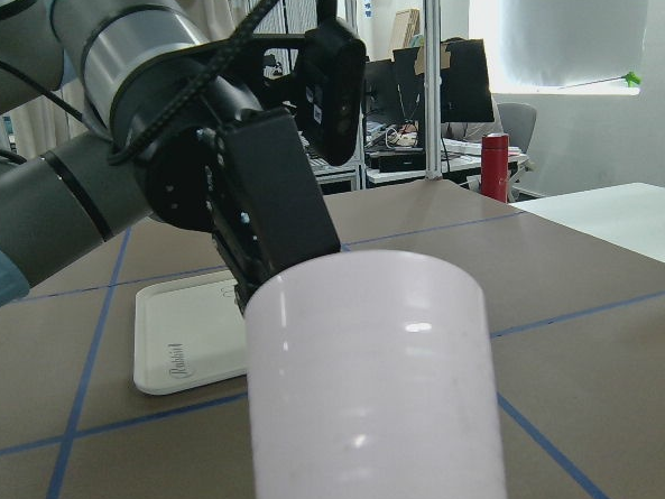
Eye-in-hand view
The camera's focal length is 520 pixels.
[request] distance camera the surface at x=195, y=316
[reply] 72.1 centimeters
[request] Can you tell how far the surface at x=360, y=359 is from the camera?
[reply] 15.0 centimeters
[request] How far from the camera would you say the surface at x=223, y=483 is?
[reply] 42.2 centimeters
